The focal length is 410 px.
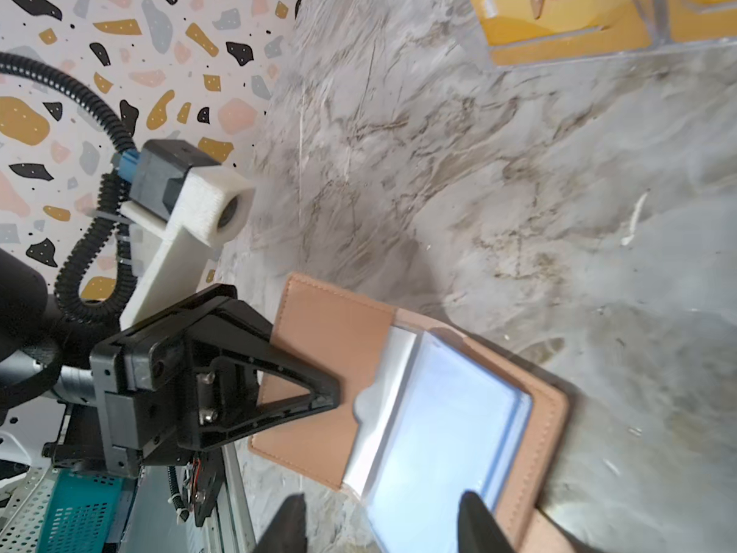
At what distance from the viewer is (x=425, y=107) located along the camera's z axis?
27.1cm

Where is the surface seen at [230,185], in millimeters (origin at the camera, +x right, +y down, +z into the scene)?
(-65, -40, 197)

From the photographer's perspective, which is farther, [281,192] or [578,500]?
[281,192]

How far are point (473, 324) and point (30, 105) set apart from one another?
708mm

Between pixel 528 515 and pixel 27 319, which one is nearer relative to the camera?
pixel 528 515

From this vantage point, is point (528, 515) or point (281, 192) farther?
point (281, 192)

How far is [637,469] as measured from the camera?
0.123 m

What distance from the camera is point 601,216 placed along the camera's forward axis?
0.499ft

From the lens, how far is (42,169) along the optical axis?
24.59 inches

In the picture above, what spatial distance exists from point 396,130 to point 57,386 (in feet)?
0.827

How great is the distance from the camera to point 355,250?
30.6 centimetres

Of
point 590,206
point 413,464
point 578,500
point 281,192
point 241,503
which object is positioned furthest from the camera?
point 281,192

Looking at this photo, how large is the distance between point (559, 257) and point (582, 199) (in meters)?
0.023

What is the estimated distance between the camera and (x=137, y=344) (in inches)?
7.38

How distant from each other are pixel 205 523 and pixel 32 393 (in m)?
0.279

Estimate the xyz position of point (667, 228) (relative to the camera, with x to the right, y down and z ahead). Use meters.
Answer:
(0.099, -0.015, 0.132)

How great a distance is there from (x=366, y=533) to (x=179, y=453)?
11.0cm

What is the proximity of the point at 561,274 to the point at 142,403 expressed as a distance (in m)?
0.190

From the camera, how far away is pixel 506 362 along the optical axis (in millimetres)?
168

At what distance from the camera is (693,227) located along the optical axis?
126 mm

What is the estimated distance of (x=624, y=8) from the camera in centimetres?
14.7

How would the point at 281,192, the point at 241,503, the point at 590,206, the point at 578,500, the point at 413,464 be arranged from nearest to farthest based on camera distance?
1. the point at 578,500
2. the point at 590,206
3. the point at 413,464
4. the point at 241,503
5. the point at 281,192

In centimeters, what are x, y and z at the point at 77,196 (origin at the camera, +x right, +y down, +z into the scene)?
(-44.9, -11.5, 65.1)
